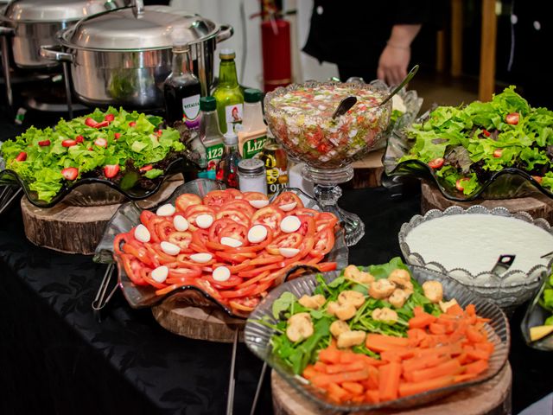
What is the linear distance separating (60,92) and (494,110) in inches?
60.1

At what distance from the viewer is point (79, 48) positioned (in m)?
1.91

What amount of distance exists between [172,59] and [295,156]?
0.59 metres

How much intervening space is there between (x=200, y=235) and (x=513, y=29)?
2.06 meters

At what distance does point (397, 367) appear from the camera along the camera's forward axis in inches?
36.1

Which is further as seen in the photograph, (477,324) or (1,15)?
(1,15)

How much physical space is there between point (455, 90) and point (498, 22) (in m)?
0.53

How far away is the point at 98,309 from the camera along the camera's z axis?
4.34 ft

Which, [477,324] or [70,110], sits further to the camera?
[70,110]

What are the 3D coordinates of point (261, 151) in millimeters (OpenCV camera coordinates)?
(-36, -134, 1723)

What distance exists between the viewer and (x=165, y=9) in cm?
213

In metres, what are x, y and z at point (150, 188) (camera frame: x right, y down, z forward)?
(-0.29, -0.04, 1.63)

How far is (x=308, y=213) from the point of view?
1391 millimetres

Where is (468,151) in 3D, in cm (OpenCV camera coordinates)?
(42, -12, 158)

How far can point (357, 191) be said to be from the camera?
180 cm

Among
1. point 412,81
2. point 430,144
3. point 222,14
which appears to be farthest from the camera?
point 412,81

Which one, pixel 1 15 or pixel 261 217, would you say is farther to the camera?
pixel 1 15

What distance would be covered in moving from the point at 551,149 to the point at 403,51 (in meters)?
1.26

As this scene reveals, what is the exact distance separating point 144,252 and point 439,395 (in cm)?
59

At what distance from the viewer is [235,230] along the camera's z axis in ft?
4.30

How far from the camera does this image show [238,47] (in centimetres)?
453

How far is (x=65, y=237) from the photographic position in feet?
5.16

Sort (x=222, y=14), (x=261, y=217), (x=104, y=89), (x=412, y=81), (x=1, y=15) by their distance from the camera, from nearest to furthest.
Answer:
(x=261, y=217) < (x=104, y=89) < (x=1, y=15) < (x=222, y=14) < (x=412, y=81)
